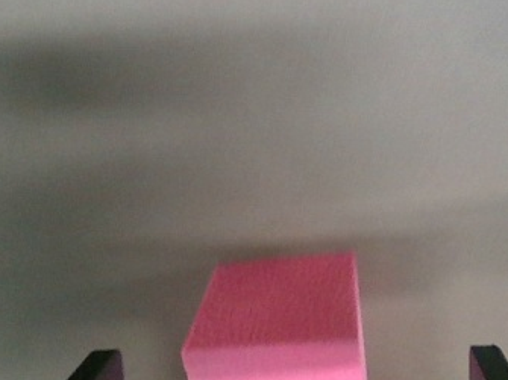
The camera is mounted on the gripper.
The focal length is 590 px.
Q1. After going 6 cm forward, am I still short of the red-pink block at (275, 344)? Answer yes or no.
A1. no

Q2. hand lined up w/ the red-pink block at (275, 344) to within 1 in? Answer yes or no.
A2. yes

